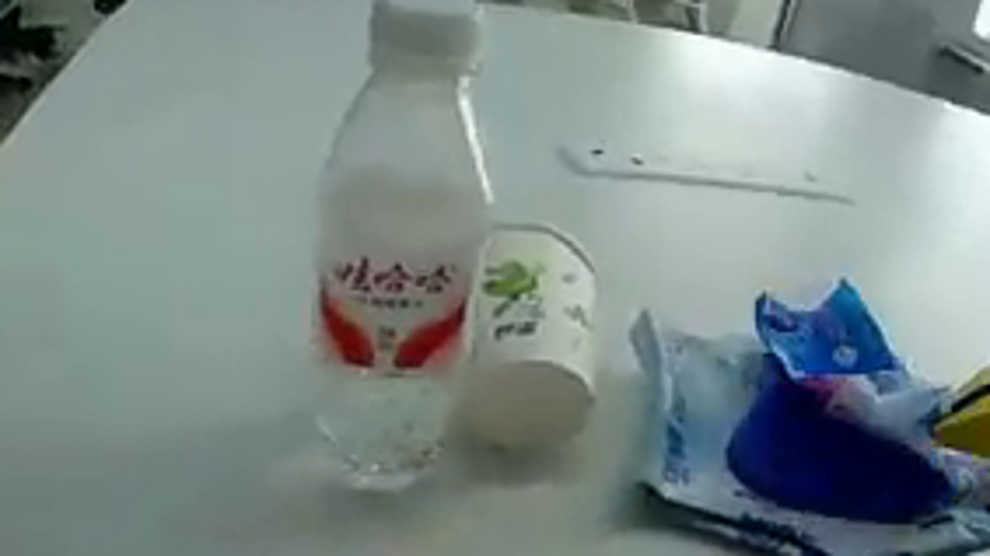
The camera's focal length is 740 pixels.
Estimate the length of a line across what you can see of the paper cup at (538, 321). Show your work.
Real span ≈ 9.7 cm
Edge pixels: (520, 448), (552, 230)
Span in pixels = √((552 - 520)² + (448 - 230)²) = 220 px
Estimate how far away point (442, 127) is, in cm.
20.1
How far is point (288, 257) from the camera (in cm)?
39.7
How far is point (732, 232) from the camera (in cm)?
50.8
